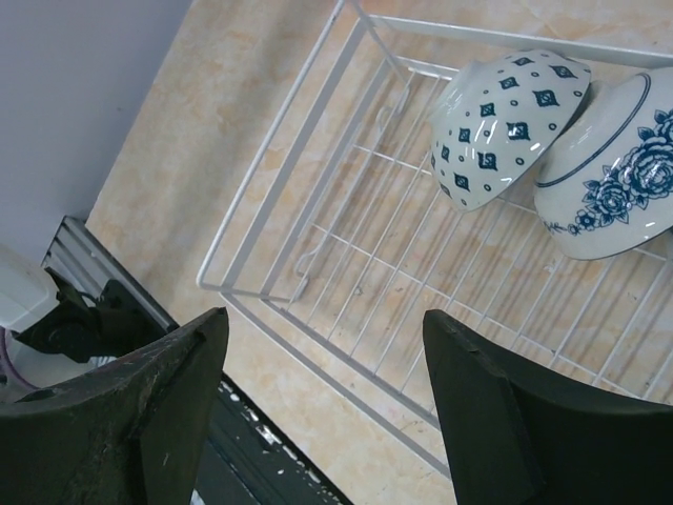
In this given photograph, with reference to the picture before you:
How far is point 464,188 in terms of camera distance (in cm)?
25.6

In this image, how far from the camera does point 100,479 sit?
0.218 ft

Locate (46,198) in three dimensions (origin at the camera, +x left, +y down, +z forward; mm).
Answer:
(494, -98, 695)

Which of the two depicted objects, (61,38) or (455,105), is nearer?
(455,105)

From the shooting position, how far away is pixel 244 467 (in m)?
0.432

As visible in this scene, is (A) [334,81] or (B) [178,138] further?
(B) [178,138]

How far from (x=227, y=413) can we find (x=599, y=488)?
45.5 cm

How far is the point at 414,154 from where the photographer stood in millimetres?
405

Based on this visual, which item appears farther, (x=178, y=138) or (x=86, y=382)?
(x=178, y=138)

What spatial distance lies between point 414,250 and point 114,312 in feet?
1.273

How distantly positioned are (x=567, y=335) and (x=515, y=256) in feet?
0.237

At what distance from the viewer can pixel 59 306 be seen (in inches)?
16.87

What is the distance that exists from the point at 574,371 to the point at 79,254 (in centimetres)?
71.9

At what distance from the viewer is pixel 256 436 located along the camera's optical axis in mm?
434

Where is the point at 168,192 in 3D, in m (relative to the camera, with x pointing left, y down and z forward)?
(0.242, -0.092, 0.592)

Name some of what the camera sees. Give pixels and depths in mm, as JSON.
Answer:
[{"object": "rose-patterned bowl", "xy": [615, 173], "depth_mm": 197}, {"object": "diamond-patterned bowl", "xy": [506, 122], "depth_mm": 227}]

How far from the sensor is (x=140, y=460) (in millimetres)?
80

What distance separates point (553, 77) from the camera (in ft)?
0.736
